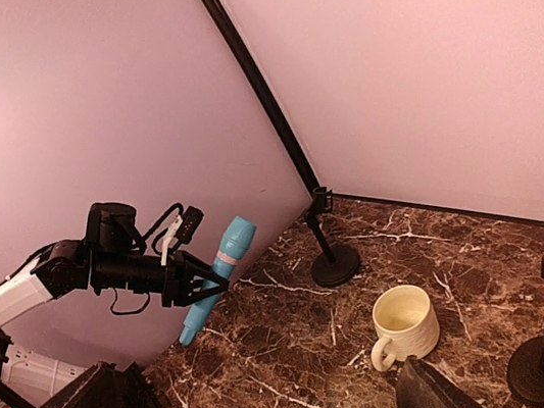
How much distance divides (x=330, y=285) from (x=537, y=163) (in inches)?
18.92

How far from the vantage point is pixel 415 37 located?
0.539 metres

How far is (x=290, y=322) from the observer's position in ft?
2.249

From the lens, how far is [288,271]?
2.690ft

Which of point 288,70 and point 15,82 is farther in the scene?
point 288,70

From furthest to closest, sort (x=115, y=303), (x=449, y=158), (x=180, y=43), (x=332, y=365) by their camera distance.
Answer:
(x=180, y=43), (x=115, y=303), (x=449, y=158), (x=332, y=365)

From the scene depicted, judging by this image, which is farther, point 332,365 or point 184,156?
point 184,156

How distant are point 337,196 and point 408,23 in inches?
22.43

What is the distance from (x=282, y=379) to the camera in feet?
1.886

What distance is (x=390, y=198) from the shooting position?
2.850ft

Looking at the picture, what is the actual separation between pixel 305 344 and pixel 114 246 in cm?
38.8

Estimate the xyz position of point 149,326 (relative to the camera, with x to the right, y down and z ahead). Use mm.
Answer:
(-298, 301, 786)

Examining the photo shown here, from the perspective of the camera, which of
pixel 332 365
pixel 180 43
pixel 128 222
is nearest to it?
pixel 128 222

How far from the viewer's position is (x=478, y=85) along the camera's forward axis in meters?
0.511

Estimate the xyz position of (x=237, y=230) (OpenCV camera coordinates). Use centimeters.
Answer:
(-5.3, 4.0, 53.0)

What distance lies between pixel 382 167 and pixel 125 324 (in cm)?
72.6

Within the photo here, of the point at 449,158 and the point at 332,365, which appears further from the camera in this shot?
the point at 449,158

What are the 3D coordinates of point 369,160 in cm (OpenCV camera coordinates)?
(24.1, -10.7, 83.6)

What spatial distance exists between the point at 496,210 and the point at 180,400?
77.0 cm

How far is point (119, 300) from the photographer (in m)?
0.739

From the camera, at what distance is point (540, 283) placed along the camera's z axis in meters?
0.459

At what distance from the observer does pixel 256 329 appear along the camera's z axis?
2.321ft

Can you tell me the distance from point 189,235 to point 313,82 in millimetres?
497
